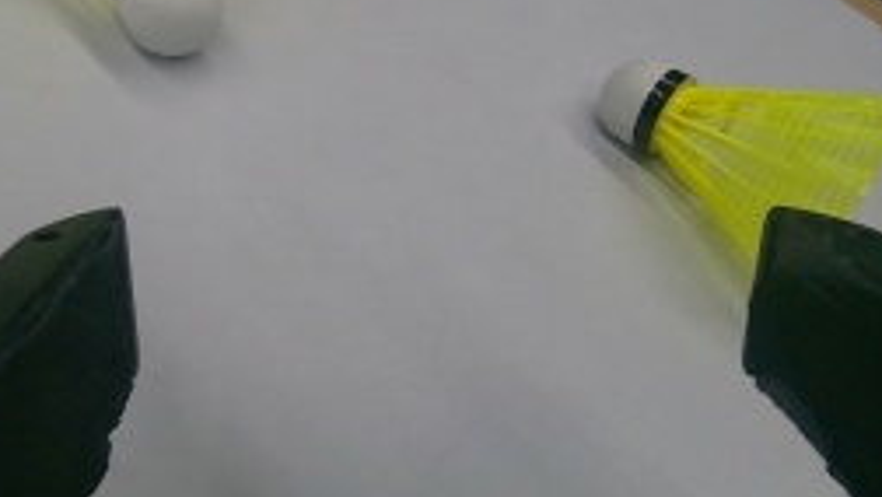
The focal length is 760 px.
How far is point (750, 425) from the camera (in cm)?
18.5
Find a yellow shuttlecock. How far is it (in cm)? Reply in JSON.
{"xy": [764, 148], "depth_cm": 20.2}
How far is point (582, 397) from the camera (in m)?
0.175
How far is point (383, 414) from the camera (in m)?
0.156
